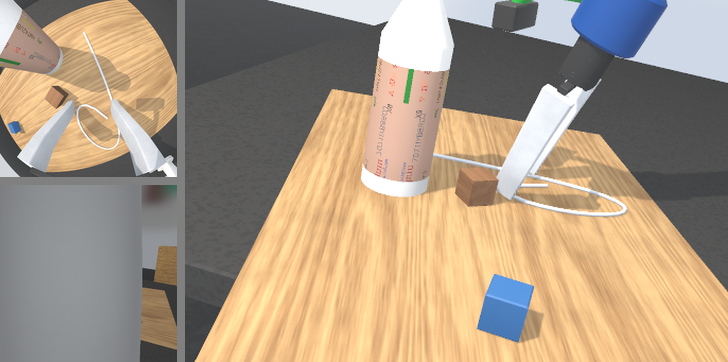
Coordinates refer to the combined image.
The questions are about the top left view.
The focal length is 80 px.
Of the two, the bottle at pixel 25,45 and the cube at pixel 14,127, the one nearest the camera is the bottle.
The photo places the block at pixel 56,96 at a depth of 0.127 metres.
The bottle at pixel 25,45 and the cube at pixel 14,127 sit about 0.221 metres from each other.
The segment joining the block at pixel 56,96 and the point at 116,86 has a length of 0.105 metres.
